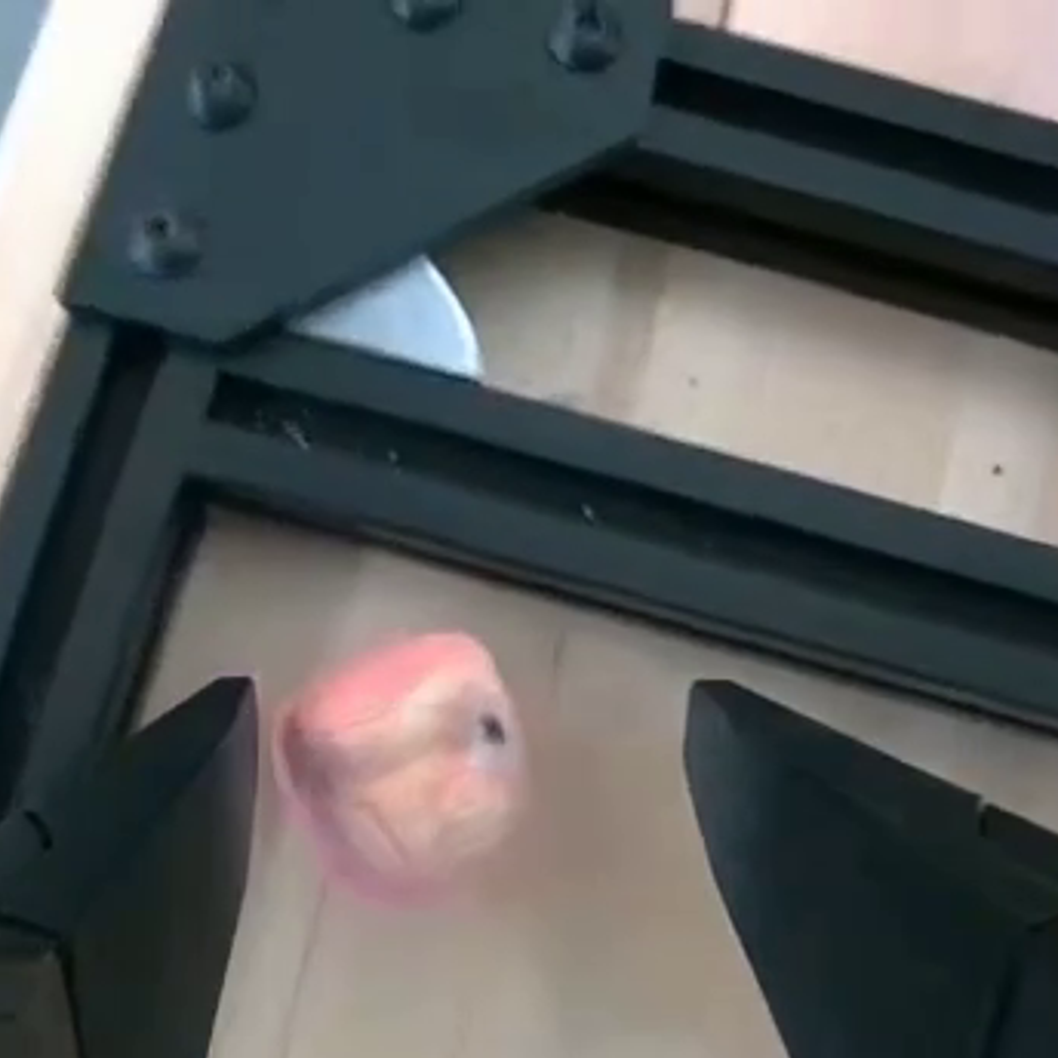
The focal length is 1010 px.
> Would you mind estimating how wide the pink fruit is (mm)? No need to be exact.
28 millimetres.
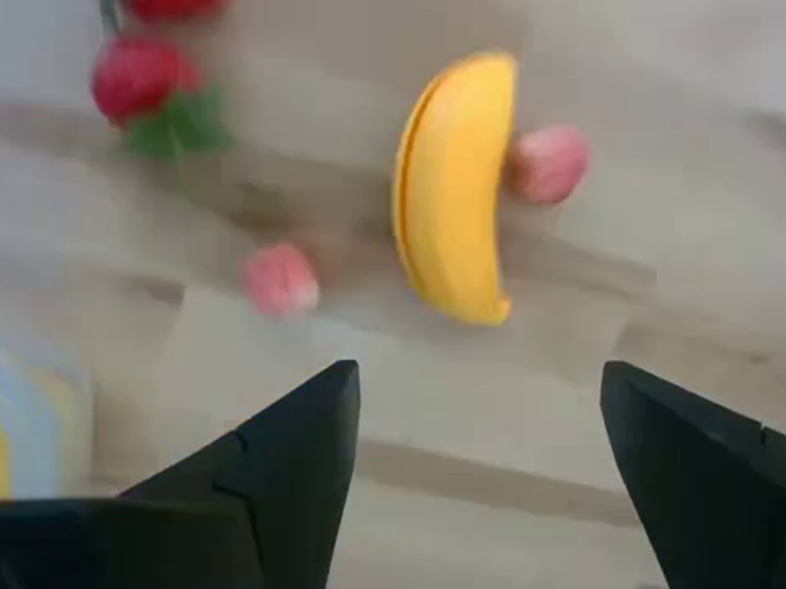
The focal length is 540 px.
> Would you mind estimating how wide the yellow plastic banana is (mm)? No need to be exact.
37 millimetres.
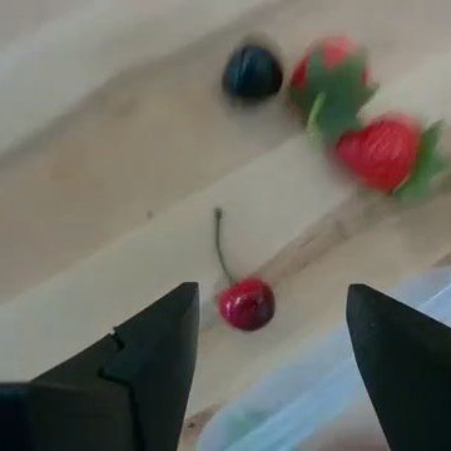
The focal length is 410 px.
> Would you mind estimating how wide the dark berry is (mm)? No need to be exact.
26 millimetres.
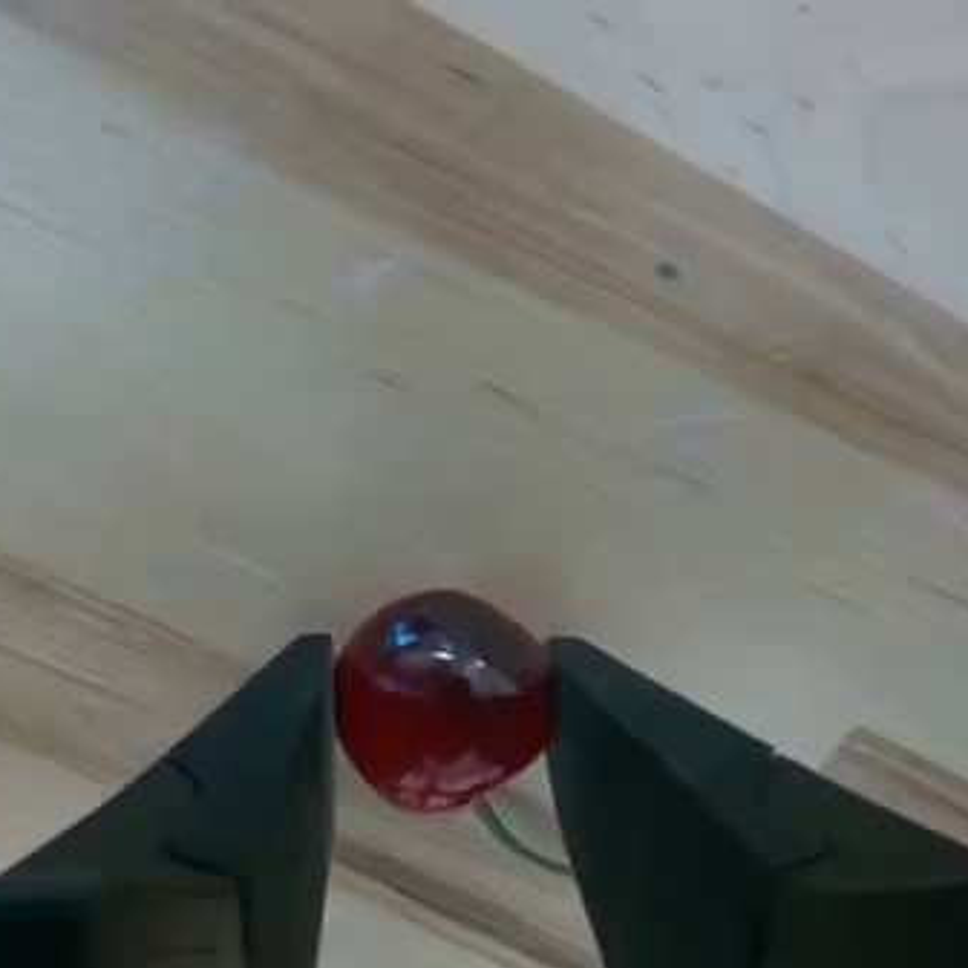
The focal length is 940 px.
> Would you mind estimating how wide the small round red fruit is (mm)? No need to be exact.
24 millimetres.
